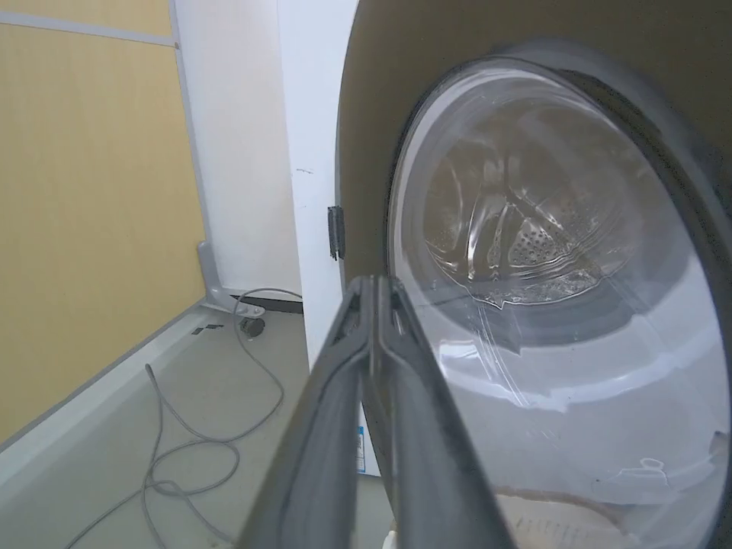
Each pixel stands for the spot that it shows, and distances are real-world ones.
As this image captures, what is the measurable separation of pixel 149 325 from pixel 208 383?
0.722 ft

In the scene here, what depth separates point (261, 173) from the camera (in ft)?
3.39

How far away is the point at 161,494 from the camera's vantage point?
2.193ft

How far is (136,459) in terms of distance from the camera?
739mm

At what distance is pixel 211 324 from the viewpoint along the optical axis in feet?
3.92

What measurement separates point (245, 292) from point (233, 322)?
0.338 ft

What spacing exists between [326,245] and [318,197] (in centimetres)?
6.0

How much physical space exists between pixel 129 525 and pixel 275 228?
74.0cm

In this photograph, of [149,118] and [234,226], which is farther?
[234,226]

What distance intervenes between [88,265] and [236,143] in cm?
46.2

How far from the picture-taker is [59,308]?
0.75m

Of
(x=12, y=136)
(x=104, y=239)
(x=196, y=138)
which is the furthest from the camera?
(x=196, y=138)

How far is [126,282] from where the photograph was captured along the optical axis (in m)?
0.90

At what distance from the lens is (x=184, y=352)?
3.472 ft

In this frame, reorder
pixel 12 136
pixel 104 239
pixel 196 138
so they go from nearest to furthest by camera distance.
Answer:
pixel 12 136 → pixel 104 239 → pixel 196 138

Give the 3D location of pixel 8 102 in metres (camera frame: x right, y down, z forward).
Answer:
(-0.595, -0.285, 0.604)

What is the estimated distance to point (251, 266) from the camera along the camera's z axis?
1.18m

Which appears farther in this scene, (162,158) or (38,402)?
(162,158)

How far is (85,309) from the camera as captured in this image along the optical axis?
805 millimetres

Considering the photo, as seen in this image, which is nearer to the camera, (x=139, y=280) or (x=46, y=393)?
(x=46, y=393)

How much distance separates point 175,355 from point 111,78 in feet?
2.27

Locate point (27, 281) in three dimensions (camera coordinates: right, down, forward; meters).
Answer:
(-0.622, 0.014, 0.689)

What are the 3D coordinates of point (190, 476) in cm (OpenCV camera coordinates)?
(-32.4, 37.1, 70.0)
